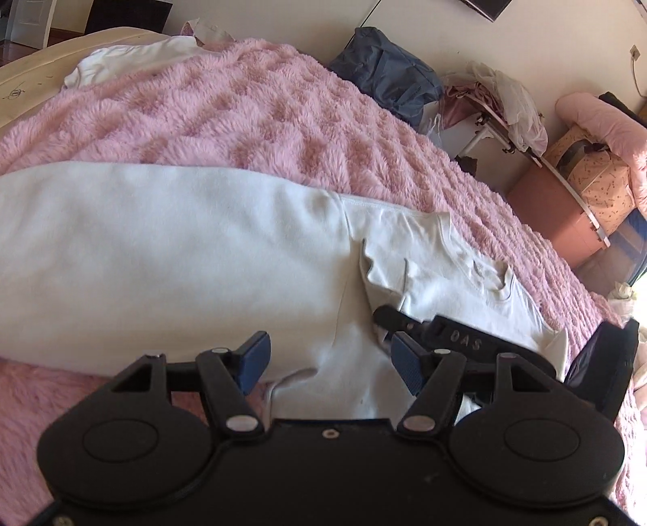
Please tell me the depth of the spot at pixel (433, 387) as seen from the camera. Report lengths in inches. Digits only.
2.9
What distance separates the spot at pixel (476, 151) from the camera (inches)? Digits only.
58.0
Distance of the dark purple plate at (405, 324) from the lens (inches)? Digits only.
dark purple plate not found
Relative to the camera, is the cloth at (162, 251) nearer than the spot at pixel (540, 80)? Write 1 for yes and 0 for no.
1
